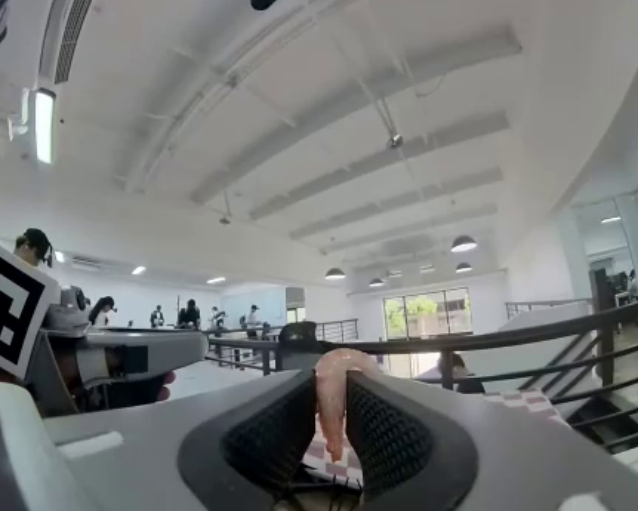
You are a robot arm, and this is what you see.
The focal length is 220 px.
Could you tell me how far apart the point at (416, 171) and the point at (351, 185) really are in meters? Round it. Return JSON.
Answer:
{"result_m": 1.3}
Could you tell me how far apart the point at (437, 105) and the point at (178, 188) really are in meters? Round it. Return JSON.
Answer:
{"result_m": 4.5}
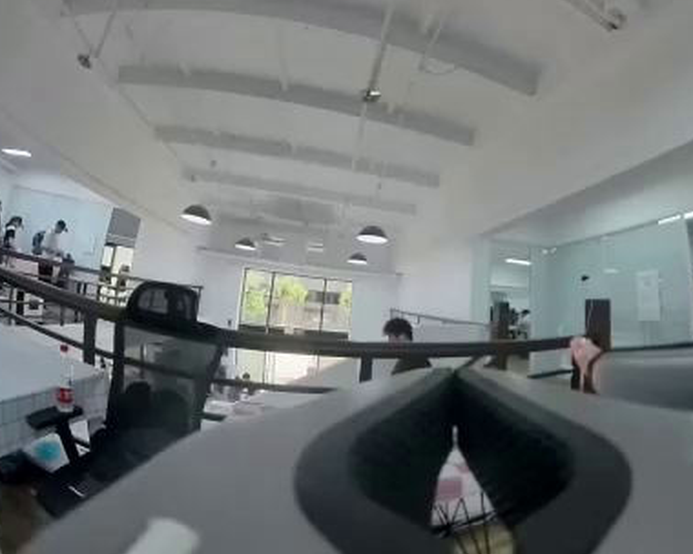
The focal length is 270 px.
Could you tell me how far apart the point at (471, 95) and the point at (310, 205) really are in meters? Round it. Return JSON.
Answer:
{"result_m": 4.5}
Could you tell me how far apart the point at (316, 389) and the point at (626, 272) really are in meters? Round it. Return JSON.
Answer:
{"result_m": 4.0}
